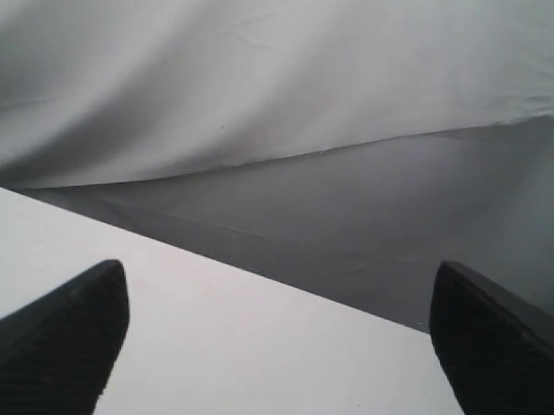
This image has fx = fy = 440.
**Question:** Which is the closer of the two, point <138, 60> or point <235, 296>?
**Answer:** Point <235, 296>

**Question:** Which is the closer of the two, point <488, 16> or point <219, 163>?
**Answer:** Point <488, 16>

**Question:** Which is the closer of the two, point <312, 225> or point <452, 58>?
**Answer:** Point <452, 58>

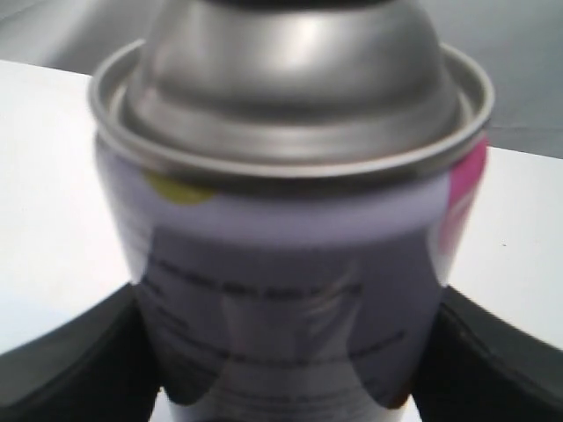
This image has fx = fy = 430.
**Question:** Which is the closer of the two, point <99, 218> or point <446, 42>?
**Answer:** Point <99, 218>

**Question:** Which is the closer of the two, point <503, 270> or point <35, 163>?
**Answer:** Point <503, 270>

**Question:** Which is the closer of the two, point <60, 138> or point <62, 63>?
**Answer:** Point <60, 138>

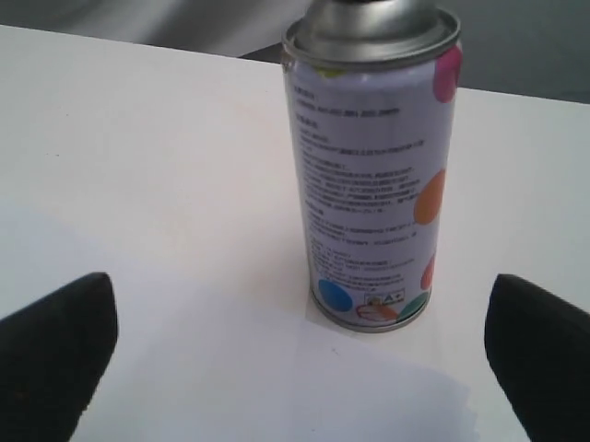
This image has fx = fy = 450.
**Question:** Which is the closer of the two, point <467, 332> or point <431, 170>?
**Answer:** Point <431, 170>

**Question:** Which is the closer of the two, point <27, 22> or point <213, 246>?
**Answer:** Point <213, 246>

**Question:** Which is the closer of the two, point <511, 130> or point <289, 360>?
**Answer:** Point <289, 360>

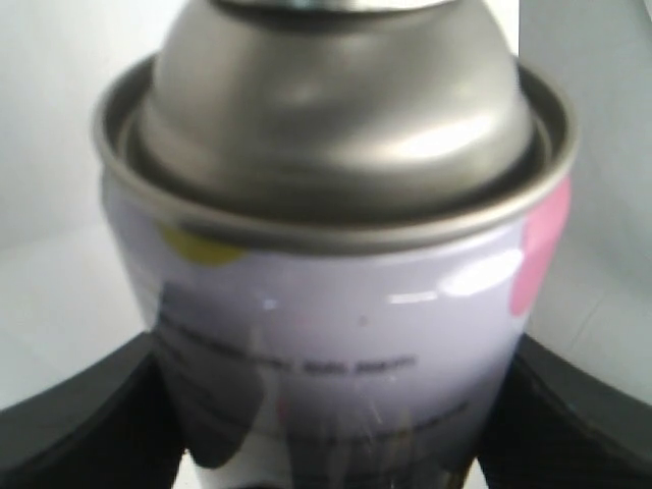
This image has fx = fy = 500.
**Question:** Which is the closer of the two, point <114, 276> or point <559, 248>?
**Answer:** Point <114, 276>

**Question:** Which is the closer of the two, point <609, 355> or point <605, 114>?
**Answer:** Point <605, 114>

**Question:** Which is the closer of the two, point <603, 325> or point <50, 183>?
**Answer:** Point <50, 183>

